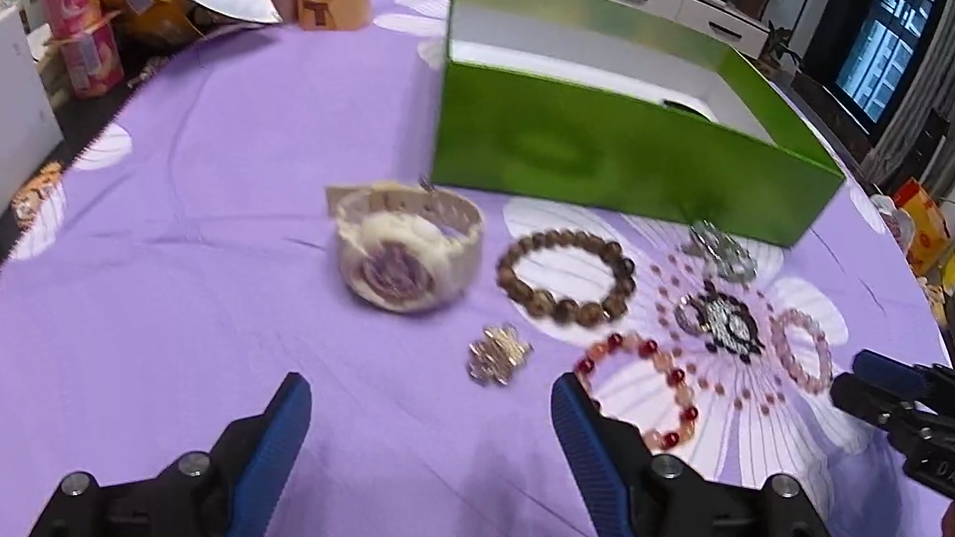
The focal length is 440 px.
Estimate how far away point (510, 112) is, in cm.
19.2
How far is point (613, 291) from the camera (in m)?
0.196
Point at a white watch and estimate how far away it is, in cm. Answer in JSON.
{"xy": [405, 259], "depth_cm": 15.8}
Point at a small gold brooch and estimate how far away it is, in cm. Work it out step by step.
Location: (499, 354)
Edges: (473, 380), (517, 334)
Apparent size = sqrt((517 - 473)^2 + (380 - 334)^2) = 64 px
Physical size: about 2.5 cm
Depth = focal length * physical size / apparent size = 440 * 2.5 / 64 = 17.2 cm
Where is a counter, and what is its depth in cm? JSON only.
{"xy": [202, 313], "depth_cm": 16.7}
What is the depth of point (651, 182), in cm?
21.5
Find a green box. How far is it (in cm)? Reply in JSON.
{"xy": [608, 156], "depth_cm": 20.6}
